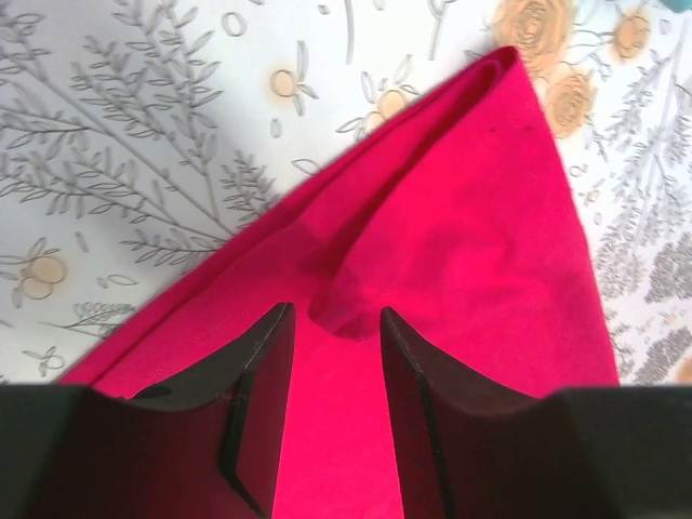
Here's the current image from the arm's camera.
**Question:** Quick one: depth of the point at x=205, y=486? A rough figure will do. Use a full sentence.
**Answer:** From the viewpoint of this photo, the point at x=205, y=486 is 6 cm away.

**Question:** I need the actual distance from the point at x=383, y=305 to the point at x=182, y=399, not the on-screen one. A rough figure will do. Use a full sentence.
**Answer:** Between the point at x=383, y=305 and the point at x=182, y=399, the distance is 13 cm.

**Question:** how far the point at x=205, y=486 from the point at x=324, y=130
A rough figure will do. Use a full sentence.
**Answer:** The actual distance between the point at x=205, y=486 and the point at x=324, y=130 is close to 12 cm.

